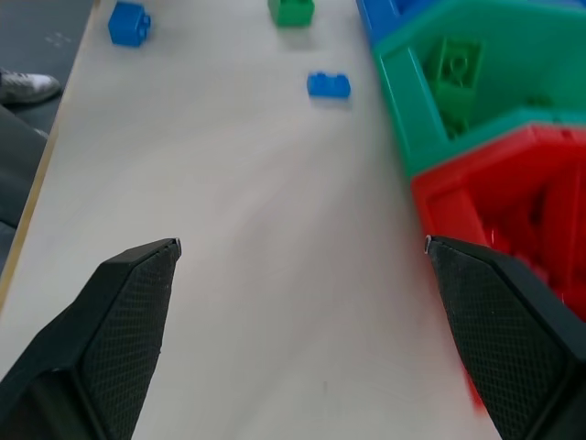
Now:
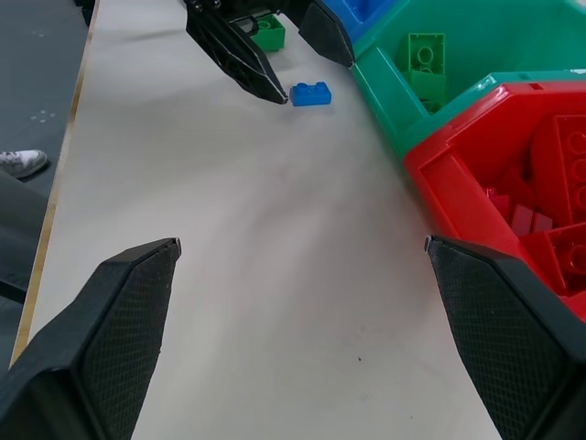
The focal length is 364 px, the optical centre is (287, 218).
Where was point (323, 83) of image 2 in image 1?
[344, 77]
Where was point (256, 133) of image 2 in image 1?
[265, 122]
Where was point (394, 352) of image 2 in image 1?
[360, 382]
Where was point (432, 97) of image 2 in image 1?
[456, 112]
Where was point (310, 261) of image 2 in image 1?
[295, 274]
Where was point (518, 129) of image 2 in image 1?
[537, 173]
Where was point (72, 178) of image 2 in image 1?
[66, 147]
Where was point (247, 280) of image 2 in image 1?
[228, 285]
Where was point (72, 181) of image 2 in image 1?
[65, 150]
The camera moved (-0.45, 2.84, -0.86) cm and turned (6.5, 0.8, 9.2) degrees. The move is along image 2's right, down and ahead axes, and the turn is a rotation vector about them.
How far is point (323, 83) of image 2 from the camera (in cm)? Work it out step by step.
Same point in image 1: (344, 77)
Lens distortion: small
Without the rotation = (344, 77) rotated by (-6.5, -0.8, -9.2) degrees = (318, 116)
Parallax in y = 116 - 83 = 33 px
Pixels from centre = 116 - 218 = -102 px
Depth = (focal length · move down - pixels from centre · move ahead) / parallax = (364 · 2.84 - (-102) · (-0.86)) / 33 = (1033.76 - 87.72) / 33 = 946.04 / 33 = 28.7 cm
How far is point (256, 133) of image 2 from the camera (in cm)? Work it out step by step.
Same point in image 1: (265, 122)
Lens distortion: small
Without the rotation = (265, 122) rotated by (-6.5, -0.8, -9.2) degrees = (249, 170)
Parallax in y = 170 - 133 = 37 px
Pixels from centre = 170 - 218 = -48 px
Depth = (focal length · move down - pixels from centre · move ahead) / parallax = (364 · 2.84 - (-48) · (-0.86)) / 37 = (1033.76 - 41.28) / 37 = 992.48 / 37 = 26.8 cm
